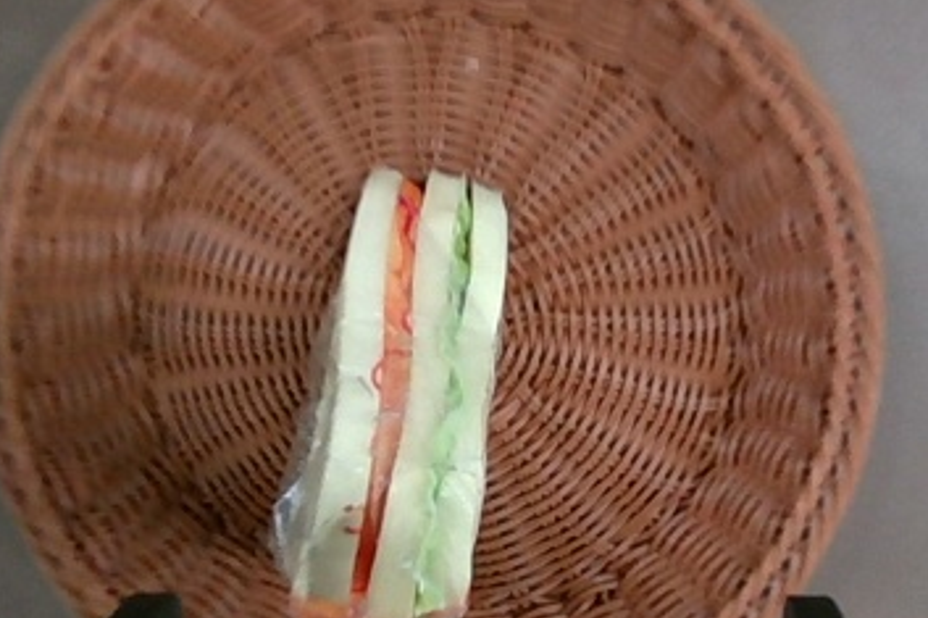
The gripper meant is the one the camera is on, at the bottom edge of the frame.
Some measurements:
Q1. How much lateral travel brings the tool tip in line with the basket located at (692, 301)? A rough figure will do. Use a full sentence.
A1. I need to move sideways to line up with the basket located at (692, 301), and the move is 6 cm to the right.

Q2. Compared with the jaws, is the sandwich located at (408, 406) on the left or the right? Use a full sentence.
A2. To grasp the sandwich located at (408, 406), the jaws have to slide left.

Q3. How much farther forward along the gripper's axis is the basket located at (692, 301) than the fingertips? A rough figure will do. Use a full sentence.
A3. Looking down the gripper's axis, the fingertips are behind the basket located at (692, 301) by 21 cm.

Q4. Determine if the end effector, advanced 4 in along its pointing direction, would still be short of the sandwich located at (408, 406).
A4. Yes

